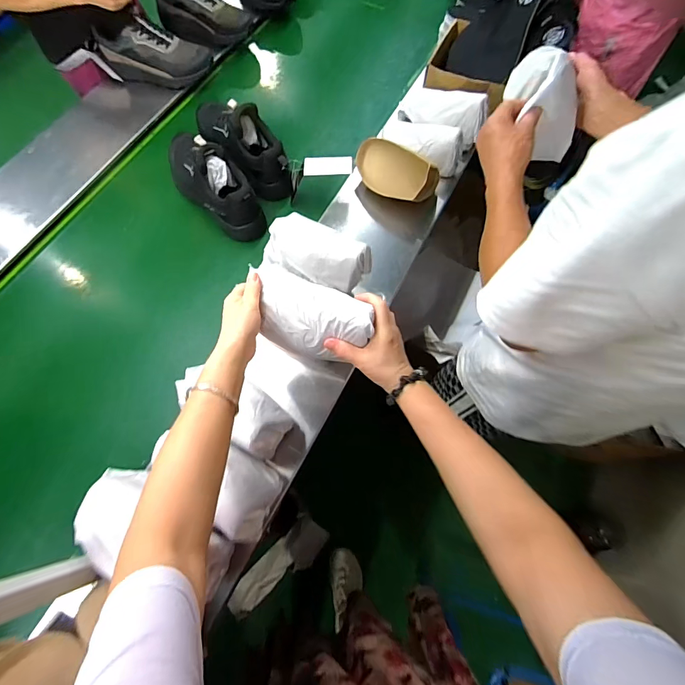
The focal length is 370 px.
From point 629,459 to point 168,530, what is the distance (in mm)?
1346

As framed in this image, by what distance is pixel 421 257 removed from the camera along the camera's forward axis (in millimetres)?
1167

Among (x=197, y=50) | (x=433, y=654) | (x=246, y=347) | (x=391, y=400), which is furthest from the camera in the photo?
(x=197, y=50)

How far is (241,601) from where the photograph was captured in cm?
118.5

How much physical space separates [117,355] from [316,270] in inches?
19.11

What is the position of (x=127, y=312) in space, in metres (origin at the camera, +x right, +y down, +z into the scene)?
(-0.485, -0.072, 0.793)

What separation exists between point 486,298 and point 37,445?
2.661 ft

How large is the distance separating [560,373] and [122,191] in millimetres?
994

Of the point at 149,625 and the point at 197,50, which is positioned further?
the point at 197,50

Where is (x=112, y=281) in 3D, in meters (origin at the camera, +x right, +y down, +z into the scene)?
(-0.525, -0.142, 0.795)

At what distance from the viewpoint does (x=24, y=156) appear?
84.6 cm

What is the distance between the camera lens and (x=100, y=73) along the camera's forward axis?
3.076 feet

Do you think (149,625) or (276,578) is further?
(276,578)

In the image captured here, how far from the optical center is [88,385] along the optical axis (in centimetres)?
73.7

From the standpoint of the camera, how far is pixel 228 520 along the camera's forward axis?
0.490 m

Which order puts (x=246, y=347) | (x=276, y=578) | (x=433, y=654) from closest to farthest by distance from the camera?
1. (x=246, y=347)
2. (x=433, y=654)
3. (x=276, y=578)

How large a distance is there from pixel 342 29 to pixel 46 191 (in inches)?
40.60

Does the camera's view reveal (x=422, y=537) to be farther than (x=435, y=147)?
Yes

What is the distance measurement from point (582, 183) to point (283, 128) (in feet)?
3.450

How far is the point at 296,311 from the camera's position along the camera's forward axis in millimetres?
493

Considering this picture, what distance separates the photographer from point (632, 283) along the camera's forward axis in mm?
264

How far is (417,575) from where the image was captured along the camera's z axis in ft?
4.034

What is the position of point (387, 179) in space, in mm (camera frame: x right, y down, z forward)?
(96, -369, 819)
